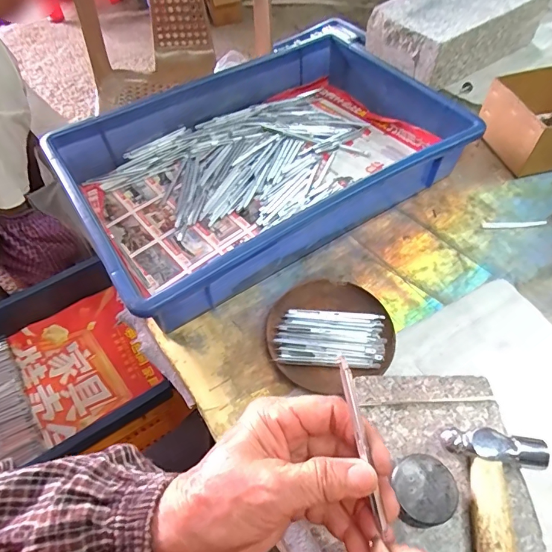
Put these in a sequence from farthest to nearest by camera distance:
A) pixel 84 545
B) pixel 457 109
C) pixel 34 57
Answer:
pixel 34 57, pixel 457 109, pixel 84 545

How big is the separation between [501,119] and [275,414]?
479mm

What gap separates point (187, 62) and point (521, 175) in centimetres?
72.2

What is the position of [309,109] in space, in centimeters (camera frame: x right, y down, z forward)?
(4.8, -24.1, 59.6)

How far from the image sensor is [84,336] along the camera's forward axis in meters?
0.707

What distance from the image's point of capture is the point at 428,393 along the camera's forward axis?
0.985 feet

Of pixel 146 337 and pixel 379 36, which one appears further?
pixel 379 36

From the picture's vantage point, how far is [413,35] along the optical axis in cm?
57.2

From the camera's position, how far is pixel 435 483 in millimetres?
248

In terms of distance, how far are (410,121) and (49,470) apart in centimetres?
54.6

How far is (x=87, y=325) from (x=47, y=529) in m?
0.554

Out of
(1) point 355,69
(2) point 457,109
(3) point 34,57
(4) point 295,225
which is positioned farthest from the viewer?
(3) point 34,57

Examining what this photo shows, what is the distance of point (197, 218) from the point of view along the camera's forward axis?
0.479 m

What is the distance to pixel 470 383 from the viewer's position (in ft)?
0.995

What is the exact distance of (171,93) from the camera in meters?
0.508

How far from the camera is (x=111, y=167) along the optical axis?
0.535 m

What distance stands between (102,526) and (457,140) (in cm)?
45.9

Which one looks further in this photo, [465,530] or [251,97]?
[251,97]

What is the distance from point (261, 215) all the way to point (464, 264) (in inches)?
9.03

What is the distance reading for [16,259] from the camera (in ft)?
2.864

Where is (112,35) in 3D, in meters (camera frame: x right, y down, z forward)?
(-0.712, -1.045, 1.795)

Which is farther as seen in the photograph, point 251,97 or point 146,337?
point 251,97

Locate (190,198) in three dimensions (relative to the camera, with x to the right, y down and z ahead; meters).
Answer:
(-0.103, -0.093, 0.497)
